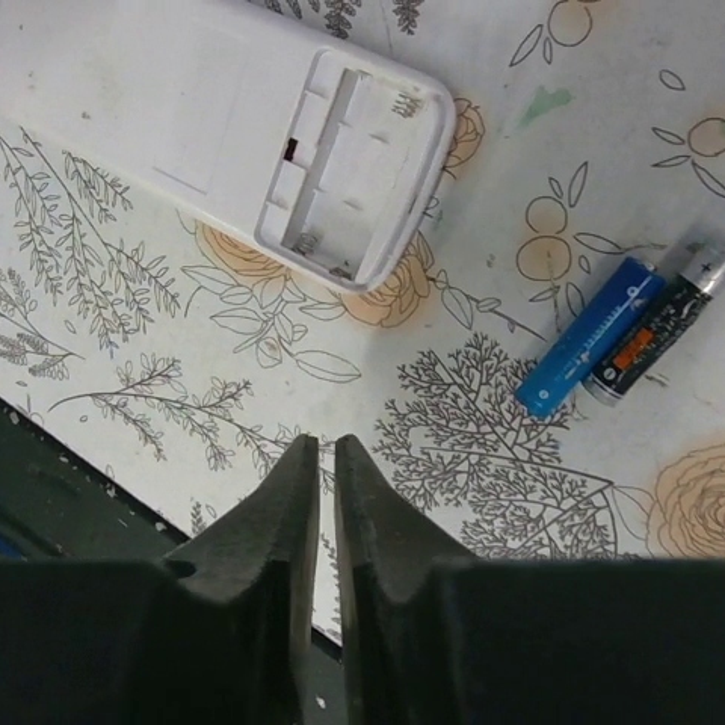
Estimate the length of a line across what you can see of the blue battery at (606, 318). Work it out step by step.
Actual size ≈ 4.2 cm
Edges: (529, 411), (650, 266)
Apparent size = sqrt((650 - 529)^2 + (411 - 266)^2) = 189 px
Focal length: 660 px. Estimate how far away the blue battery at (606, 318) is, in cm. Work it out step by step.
Depth = focal length * actual size / apparent size = 660 * 4.2 / 189 = 14.7 cm
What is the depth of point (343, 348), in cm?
18.5
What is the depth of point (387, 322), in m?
0.178
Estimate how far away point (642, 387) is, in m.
0.157
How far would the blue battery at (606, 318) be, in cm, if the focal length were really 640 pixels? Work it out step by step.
Depth = focal length * actual size / apparent size = 640 * 4.2 / 189 = 14.2 cm
